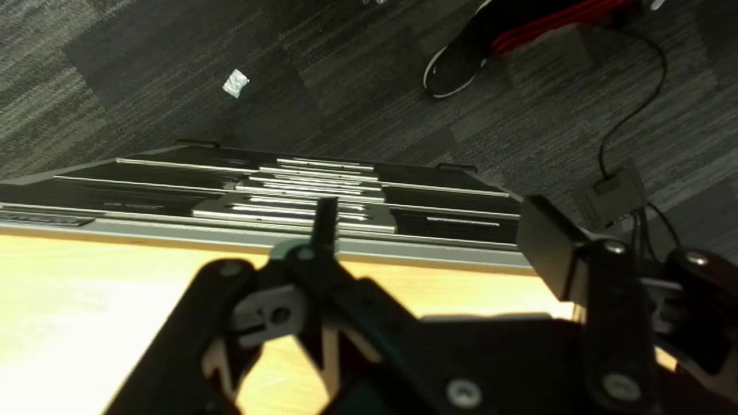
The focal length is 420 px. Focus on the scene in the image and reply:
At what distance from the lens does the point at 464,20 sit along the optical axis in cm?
114.5

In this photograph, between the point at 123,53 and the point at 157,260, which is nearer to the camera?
the point at 157,260

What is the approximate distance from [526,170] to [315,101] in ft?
2.13

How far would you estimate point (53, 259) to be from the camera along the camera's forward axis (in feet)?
1.11

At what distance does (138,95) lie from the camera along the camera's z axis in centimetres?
116.4

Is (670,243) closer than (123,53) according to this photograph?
No

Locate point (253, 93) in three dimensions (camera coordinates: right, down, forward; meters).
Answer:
(-0.333, -0.305, 1.174)

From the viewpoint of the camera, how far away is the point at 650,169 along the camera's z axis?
1.27 meters

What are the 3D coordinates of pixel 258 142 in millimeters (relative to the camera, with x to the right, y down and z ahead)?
(-328, -173, 1208)

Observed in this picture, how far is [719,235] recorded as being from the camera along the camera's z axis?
1.33m

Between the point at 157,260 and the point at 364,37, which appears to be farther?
the point at 364,37

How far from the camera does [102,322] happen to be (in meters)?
0.35

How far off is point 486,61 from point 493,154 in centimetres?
26.7

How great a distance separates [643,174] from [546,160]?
30.4cm

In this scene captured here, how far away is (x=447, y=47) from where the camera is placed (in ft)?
3.68

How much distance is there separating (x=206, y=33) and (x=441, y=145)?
2.347ft

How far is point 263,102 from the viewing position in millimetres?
1181
